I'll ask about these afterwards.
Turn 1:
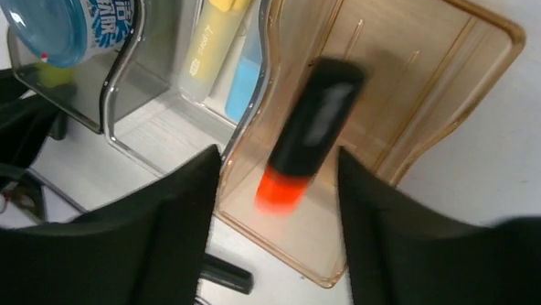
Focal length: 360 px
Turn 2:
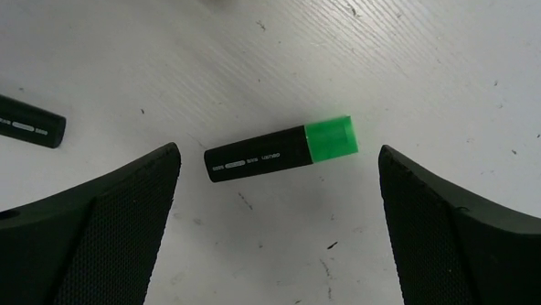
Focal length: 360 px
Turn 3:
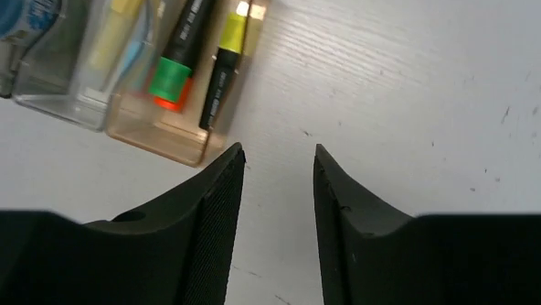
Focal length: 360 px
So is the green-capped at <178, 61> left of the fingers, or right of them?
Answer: Left.
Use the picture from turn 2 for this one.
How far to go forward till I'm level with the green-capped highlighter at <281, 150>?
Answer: 5.0 cm.
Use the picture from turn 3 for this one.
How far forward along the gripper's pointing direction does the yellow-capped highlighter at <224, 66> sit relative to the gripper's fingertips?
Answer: 14.2 cm.
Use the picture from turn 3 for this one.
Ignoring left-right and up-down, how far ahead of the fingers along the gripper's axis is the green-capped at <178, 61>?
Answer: 13.9 cm.
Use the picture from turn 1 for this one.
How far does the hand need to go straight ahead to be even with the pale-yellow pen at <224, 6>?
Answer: 8.6 cm.
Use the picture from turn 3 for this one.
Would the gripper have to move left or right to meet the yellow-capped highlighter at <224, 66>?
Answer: Left.
